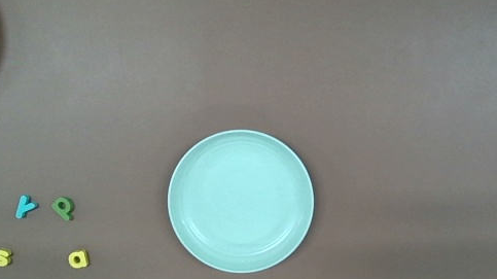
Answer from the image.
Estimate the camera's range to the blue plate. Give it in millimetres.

561

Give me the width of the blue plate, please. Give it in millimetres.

199

